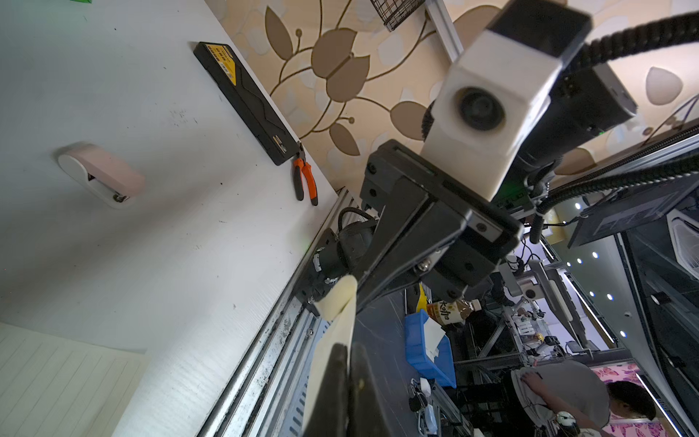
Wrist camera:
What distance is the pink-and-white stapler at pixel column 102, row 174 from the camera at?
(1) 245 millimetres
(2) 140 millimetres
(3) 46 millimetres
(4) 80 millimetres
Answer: 1
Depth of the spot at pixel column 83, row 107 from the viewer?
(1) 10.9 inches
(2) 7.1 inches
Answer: 1
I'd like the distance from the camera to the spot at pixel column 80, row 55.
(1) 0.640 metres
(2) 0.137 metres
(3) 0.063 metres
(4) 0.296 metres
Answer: 4
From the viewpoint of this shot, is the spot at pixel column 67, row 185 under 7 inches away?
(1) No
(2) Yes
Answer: 1
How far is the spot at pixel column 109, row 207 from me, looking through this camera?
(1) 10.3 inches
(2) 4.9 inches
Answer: 1
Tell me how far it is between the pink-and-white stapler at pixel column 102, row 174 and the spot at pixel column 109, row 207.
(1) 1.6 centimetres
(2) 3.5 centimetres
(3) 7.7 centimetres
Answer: 2
